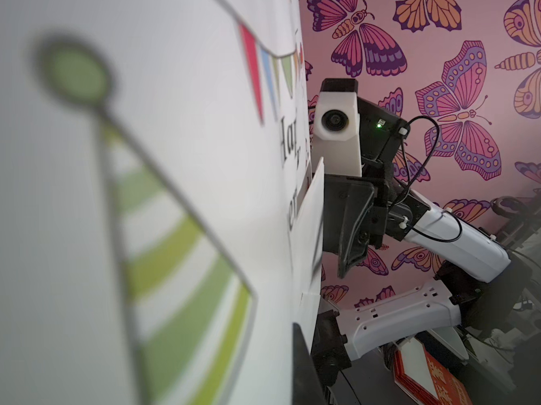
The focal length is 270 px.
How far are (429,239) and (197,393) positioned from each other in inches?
14.41

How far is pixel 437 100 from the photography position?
0.595 m

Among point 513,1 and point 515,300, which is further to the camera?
point 513,1

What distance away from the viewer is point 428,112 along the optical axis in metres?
0.607

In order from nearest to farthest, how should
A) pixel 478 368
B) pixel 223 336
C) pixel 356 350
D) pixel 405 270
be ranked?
pixel 223 336, pixel 356 350, pixel 405 270, pixel 478 368

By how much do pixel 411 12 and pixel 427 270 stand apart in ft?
1.907

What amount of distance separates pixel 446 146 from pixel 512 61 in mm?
201

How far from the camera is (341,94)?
204 mm

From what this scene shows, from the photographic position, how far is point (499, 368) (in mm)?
1022

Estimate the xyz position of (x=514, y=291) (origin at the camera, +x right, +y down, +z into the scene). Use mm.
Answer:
(358, 122, 390)

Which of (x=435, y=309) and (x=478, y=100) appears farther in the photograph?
(x=478, y=100)

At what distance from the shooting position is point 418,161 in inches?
25.25

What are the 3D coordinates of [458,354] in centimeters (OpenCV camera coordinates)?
(61.5, 46.1, 89.1)

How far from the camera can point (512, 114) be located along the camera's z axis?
0.557 metres

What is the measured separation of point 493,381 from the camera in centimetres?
97.4

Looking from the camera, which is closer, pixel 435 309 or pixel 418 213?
pixel 418 213

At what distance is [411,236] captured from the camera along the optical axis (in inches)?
13.66

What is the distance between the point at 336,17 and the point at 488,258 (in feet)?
1.853

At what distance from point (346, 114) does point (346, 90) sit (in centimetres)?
1.7

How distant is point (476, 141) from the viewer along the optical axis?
0.592 metres

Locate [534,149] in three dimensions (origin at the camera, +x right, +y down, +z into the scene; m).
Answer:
(0.577, -0.109, 0.561)

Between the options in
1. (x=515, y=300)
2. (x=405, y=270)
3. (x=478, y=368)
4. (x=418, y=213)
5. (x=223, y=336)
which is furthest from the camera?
(x=478, y=368)

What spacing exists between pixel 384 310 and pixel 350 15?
59.8 cm
